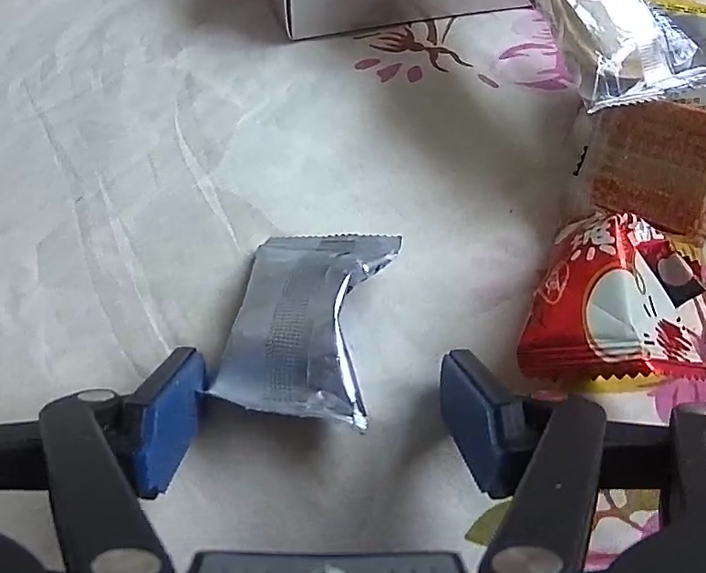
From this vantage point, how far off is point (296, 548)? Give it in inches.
about 5.6 in

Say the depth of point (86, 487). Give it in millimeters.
about 76 mm

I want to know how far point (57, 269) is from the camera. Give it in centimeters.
about 18.0 cm

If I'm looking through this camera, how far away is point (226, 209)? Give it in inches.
about 7.8 in

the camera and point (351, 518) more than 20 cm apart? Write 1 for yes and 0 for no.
0

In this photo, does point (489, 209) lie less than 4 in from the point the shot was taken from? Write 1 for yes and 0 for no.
0

